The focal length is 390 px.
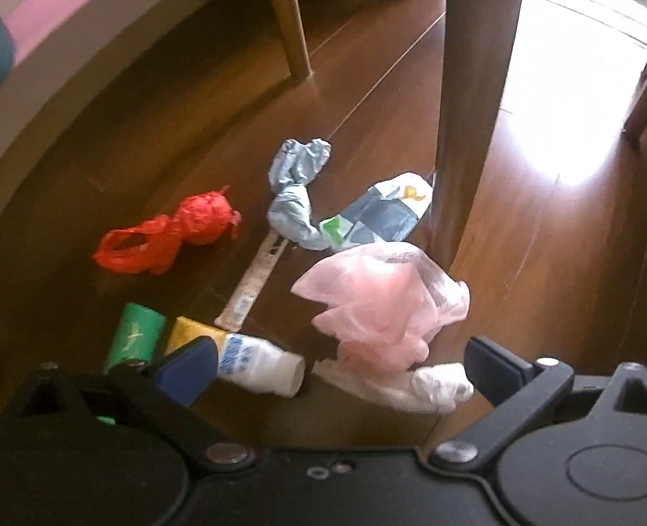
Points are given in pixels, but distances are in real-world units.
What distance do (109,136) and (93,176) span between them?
92 mm

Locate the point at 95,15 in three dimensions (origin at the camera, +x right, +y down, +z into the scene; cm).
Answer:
(-47.4, -49.5, 57.6)

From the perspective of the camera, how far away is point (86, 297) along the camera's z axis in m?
0.49

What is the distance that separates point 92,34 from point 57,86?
12.8 centimetres

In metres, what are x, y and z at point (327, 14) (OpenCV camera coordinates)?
(0.003, -0.474, 0.642)

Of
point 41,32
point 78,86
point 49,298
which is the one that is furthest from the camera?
point 78,86

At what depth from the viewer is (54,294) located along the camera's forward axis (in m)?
0.51

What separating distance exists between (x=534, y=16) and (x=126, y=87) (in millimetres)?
834

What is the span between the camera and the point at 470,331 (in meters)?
0.38

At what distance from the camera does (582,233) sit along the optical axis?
382 millimetres

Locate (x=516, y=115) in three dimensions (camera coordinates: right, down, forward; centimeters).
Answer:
(26.8, -20.4, 47.1)

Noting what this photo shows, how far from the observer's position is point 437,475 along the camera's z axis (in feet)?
0.17

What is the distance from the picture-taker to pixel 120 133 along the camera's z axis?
0.61 meters

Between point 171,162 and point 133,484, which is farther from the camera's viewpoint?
point 171,162

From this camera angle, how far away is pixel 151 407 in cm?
7.0

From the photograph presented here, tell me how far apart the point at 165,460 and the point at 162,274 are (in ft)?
1.51

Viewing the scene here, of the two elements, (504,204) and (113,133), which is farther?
(113,133)

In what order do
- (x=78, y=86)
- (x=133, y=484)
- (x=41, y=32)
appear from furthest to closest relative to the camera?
(x=78, y=86) > (x=41, y=32) > (x=133, y=484)

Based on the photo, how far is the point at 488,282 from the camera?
39.0 centimetres

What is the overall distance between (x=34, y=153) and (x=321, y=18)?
25.47 inches

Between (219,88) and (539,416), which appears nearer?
(539,416)

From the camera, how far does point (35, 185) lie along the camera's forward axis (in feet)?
2.02

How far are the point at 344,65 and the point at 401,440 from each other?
0.53m
